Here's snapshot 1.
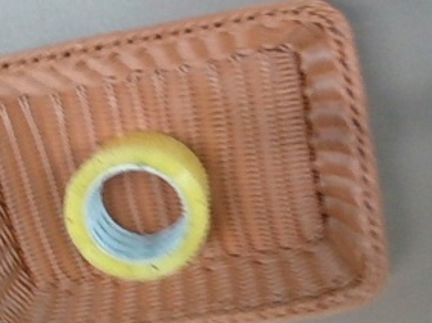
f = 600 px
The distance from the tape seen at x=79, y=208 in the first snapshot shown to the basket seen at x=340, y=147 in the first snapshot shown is 20.9 cm.
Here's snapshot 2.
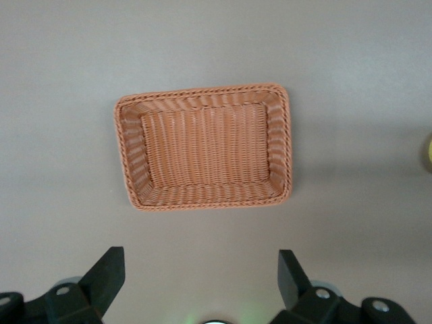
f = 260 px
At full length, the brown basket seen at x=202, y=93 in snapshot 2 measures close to 34.7 cm.
